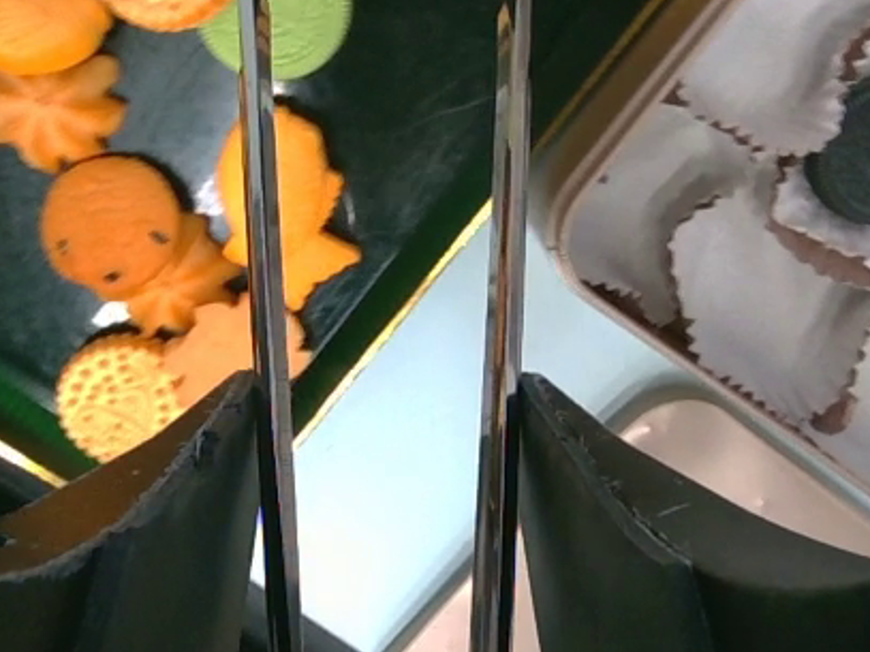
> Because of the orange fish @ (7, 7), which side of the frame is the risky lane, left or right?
left
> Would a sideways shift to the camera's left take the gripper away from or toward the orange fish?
toward
